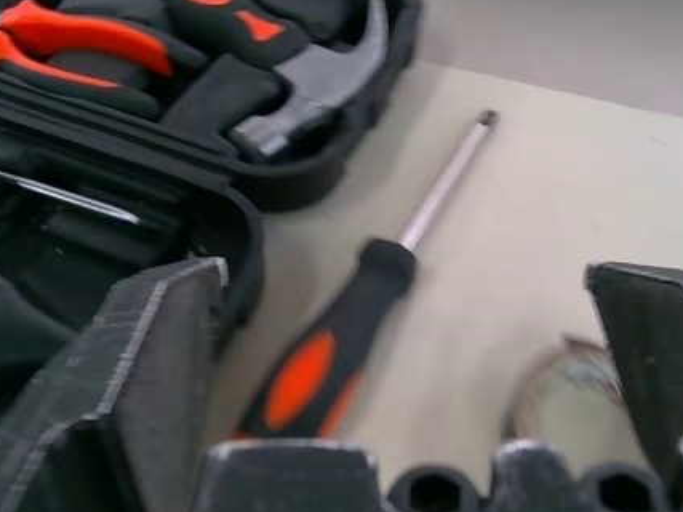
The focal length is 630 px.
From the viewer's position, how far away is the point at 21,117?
0.798 ft

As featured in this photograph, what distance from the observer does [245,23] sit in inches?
10.90

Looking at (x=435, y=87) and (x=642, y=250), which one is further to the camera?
(x=435, y=87)

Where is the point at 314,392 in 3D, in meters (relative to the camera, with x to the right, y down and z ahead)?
(-0.008, 0.040, 0.184)

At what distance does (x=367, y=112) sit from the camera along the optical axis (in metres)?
0.252

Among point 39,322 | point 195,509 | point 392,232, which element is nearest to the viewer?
point 195,509

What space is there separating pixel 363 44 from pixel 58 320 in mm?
165

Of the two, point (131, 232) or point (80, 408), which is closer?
point (80, 408)

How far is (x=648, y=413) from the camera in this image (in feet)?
0.288

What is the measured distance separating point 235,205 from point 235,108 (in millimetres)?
54

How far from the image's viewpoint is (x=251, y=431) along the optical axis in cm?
17.9

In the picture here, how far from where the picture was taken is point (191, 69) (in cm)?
27.2

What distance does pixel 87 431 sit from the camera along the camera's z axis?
2.46 inches

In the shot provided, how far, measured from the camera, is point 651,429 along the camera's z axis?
87 mm

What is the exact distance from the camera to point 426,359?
0.205 metres

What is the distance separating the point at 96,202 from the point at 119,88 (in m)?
0.053

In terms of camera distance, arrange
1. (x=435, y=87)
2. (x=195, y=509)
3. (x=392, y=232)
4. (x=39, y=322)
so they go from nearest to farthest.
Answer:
(x=195, y=509) → (x=39, y=322) → (x=392, y=232) → (x=435, y=87)

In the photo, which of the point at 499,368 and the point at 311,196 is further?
the point at 311,196

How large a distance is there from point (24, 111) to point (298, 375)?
0.516 ft

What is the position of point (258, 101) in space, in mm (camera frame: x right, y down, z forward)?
(-33, -62, 254)

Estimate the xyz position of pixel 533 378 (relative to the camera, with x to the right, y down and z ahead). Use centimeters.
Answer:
(5.9, 3.7, 19.1)

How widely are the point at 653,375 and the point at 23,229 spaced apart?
8.37 inches

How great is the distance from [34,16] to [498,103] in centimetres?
21.2
